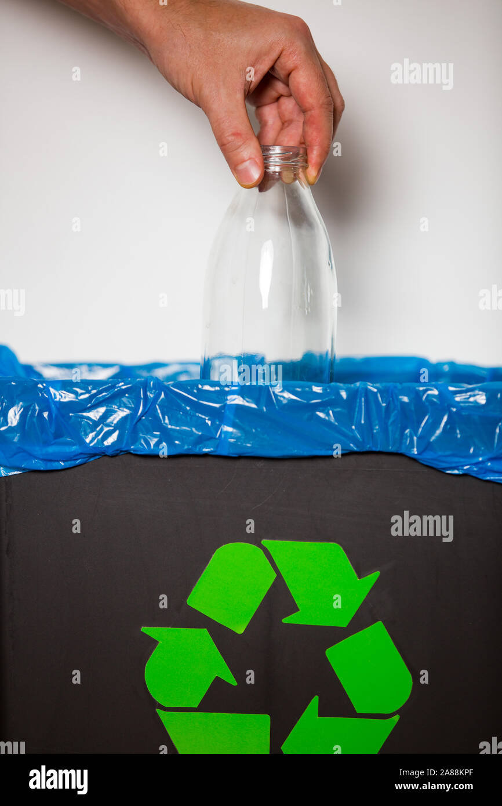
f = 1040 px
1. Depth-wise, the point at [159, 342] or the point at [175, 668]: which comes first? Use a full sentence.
The nearer to the camera, of the point at [159, 342] and the point at [175, 668], is the point at [175, 668].
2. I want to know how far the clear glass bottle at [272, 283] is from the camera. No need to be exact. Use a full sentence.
The clear glass bottle at [272, 283] is at a depth of 69 cm.
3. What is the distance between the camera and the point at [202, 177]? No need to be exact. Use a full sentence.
Along the camera's viewing axis, the point at [202, 177] is 89 cm out.
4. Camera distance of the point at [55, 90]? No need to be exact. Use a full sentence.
The distance between the camera and the point at [55, 90] comes out to 89 cm.
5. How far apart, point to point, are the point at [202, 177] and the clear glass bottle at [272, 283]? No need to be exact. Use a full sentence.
Taking depth into account, the point at [202, 177] and the clear glass bottle at [272, 283] are 23 cm apart.
